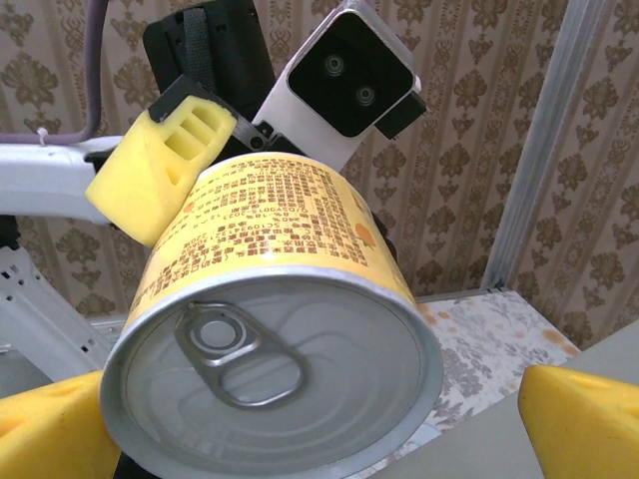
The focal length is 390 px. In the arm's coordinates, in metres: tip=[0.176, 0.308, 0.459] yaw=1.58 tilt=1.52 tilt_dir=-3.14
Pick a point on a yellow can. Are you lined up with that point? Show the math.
Yellow can: pixel (276, 353)
Spot straight below the gripper: (327, 387)
Error right in the image ≈ -0.012 m
Error up in the image ≈ -0.007 m (measured parallel to the ground, though from here the point appears above the landing spot)
Image right, in the arm's axes = (cos(yaw), sin(yaw)) = (cos(1.58), sin(1.58)) = (-0.009, 1.000)
Image up, in the arm's axes = (-sin(yaw), cos(yaw)) = (-1.000, -0.009)
Move = error right × image right + error up × image up = -0.012 × (-0.009, 1.000) + (-0.007) × (-1.000, -0.009) = (0.007, -0.012) m
Goal = tip + move = (0.176, 0.308) + (0.007, -0.012) = (0.183, 0.296) m
Distance to move = √(0.007² + (-0.012)²) = 0.014 m
Lined up (within 0.02 m)? 0.014 < 0.02, so yes
